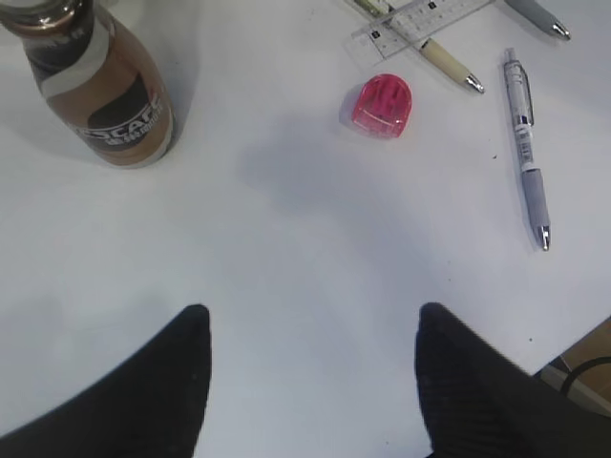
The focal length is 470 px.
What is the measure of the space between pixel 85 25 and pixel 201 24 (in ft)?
0.524

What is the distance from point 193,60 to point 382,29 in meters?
0.139

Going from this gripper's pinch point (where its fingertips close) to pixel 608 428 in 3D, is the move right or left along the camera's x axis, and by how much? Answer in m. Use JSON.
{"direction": "right", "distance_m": 0.041}

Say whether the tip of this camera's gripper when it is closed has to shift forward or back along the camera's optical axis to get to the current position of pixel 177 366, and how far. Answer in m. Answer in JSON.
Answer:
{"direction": "back", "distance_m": 0.028}

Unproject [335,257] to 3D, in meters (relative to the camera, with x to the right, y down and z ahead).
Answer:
(0.019, 0.029, 0.310)

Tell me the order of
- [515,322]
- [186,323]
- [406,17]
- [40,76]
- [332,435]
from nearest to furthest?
[186,323] → [40,76] → [332,435] → [515,322] → [406,17]

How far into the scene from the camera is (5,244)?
29.6cm

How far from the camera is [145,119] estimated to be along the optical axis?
0.258 meters

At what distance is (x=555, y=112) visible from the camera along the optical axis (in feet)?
1.129

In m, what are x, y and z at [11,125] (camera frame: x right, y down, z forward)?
(-0.194, -0.058, 0.313)

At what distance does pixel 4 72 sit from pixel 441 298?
0.330 m

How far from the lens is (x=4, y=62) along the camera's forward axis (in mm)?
322

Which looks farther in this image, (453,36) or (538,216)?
(453,36)

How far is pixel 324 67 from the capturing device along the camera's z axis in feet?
1.113

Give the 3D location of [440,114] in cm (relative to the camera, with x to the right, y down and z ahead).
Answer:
(9.6, -7.1, 33.7)

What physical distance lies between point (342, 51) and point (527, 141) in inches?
5.73

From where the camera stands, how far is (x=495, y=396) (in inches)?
3.06

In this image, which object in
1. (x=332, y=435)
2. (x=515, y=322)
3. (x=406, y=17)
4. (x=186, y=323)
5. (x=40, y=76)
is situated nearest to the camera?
(x=186, y=323)

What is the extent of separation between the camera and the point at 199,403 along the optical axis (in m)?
0.108

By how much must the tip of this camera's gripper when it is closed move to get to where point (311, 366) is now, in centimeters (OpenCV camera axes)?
(0.1, 6.4, 17.3)

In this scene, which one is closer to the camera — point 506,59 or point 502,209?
point 502,209

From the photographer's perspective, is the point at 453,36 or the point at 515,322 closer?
the point at 515,322

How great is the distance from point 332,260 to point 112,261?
0.461 feet

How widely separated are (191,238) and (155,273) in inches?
1.23

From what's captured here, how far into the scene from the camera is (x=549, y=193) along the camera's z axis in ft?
1.084

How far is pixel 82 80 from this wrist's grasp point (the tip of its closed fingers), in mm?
167

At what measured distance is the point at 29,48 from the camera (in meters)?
0.196
